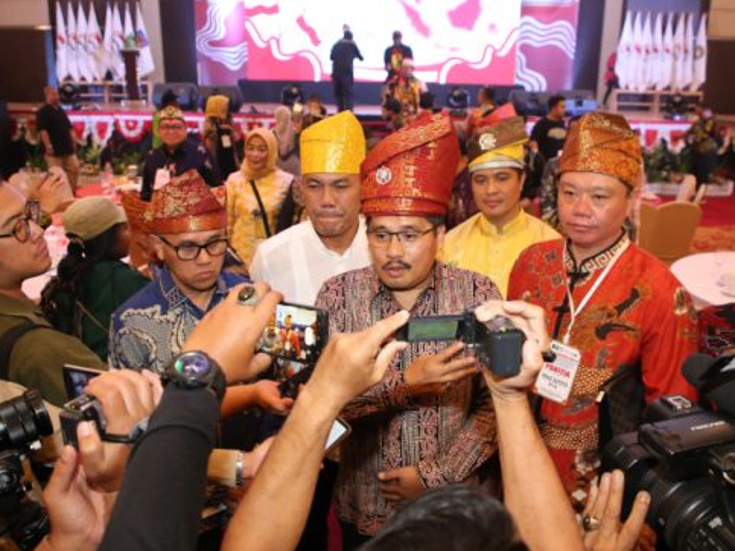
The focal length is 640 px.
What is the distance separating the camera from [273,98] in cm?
1366

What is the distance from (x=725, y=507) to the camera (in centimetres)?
102

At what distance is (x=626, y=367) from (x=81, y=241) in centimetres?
213

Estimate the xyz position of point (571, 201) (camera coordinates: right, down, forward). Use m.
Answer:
(0.68, -0.25, 2.11)

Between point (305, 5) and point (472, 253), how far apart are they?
11829mm

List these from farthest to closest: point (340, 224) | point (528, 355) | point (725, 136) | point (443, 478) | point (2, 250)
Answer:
point (725, 136), point (340, 224), point (2, 250), point (443, 478), point (528, 355)

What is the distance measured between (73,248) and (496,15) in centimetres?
1247

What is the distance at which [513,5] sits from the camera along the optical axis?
43.3 ft

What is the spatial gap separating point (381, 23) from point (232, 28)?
3.09 metres

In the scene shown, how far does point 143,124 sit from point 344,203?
9.08 meters

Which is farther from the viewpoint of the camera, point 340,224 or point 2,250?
point 340,224

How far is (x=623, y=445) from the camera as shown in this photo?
1229 millimetres

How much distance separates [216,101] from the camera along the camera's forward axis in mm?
6434

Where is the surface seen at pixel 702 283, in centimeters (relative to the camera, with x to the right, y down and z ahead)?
(206, 5, 383)

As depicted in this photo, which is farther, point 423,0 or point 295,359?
point 423,0

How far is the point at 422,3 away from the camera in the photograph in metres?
13.3

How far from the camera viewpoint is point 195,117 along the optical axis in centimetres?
1075

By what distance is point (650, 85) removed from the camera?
41.2 feet

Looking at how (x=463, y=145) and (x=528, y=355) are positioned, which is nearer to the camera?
(x=528, y=355)

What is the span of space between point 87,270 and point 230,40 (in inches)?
482

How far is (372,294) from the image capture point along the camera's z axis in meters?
1.85

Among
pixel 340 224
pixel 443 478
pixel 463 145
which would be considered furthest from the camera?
pixel 463 145

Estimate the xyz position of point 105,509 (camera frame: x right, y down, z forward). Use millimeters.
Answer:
(-475, 426, 1181)
